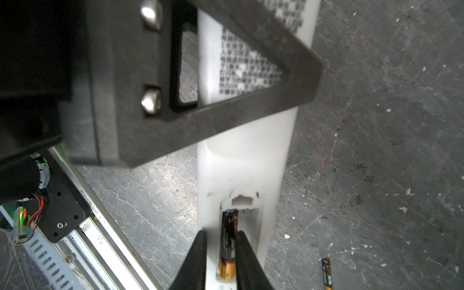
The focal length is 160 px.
Operator: whats the distance gripper tips -> the battery @ (229,222)
Robot: 1.0 centimeters
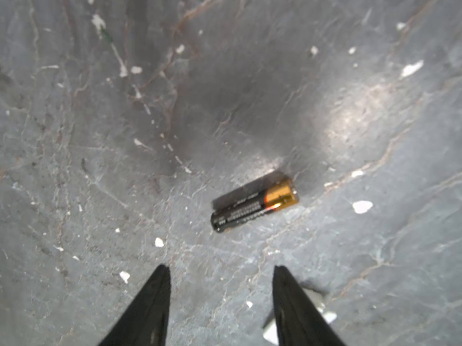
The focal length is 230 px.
Operator: whats the distance gripper tips -> the battery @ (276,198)
Robot: 3.8 centimeters
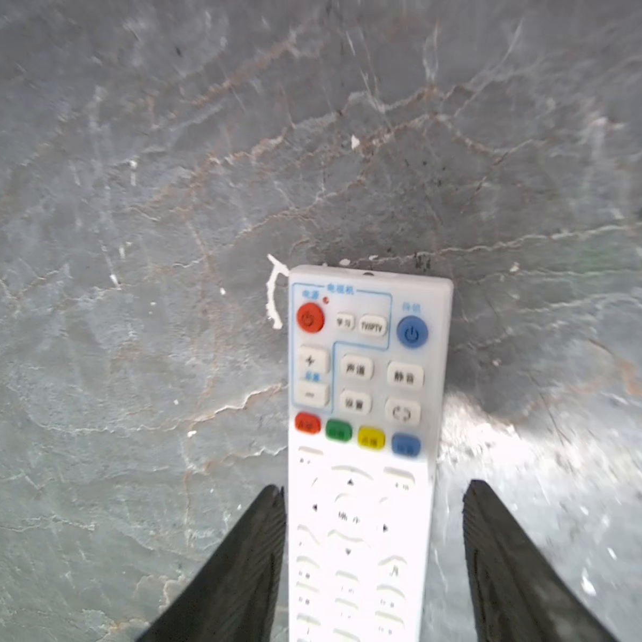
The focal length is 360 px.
Operator: whats the distance gripper tips -> the remote control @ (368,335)
Robot: 4.3 centimeters
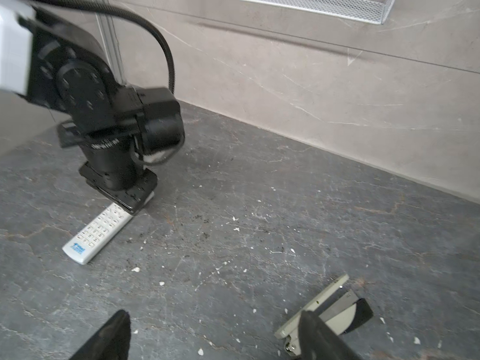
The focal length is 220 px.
Operator: whats the distance gripper tips -> the white remote control
Robot: 36.6 centimeters
